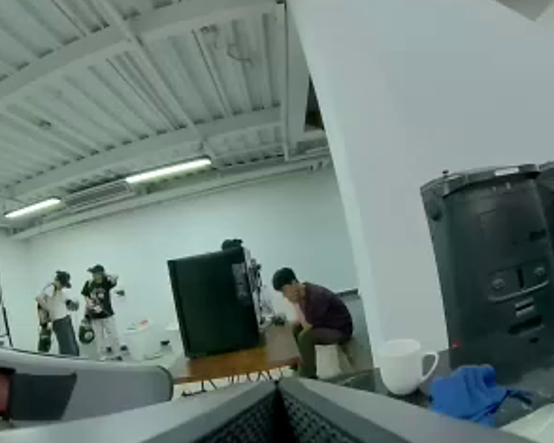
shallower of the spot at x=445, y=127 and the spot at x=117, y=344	the spot at x=445, y=127
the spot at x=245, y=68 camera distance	2.44 m
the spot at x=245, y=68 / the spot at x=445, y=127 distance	1.76 m
